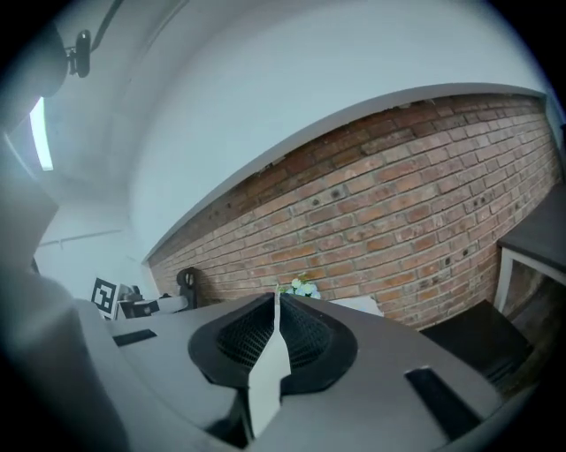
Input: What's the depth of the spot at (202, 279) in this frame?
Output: 96 cm
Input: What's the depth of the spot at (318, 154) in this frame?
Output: 50 cm
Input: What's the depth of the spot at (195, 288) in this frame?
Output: 82 cm
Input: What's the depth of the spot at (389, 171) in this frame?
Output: 40 cm
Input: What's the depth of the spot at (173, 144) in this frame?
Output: 71 cm
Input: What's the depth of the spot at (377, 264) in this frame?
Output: 46 cm
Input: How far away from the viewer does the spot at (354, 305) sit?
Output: 46 cm
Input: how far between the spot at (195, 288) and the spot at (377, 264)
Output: 111 cm
